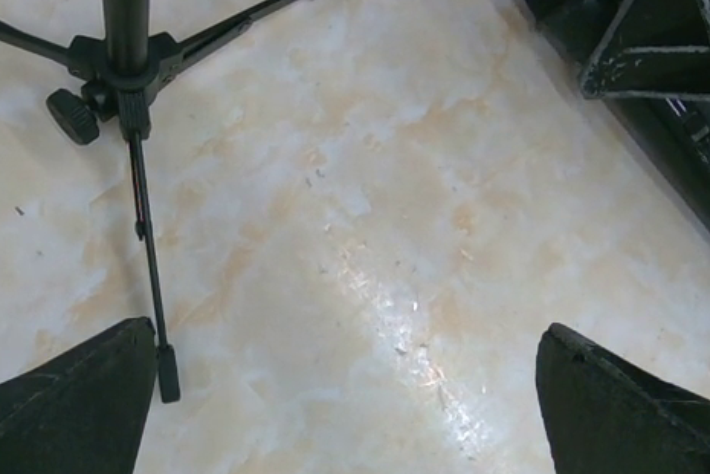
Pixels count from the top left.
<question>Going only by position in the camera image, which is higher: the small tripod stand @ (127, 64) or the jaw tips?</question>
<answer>The small tripod stand @ (127, 64)</answer>
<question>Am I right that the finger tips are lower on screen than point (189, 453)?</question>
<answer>No</answer>
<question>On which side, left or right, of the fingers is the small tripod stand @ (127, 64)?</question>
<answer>Left</answer>
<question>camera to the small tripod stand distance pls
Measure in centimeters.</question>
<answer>23.1 centimeters</answer>
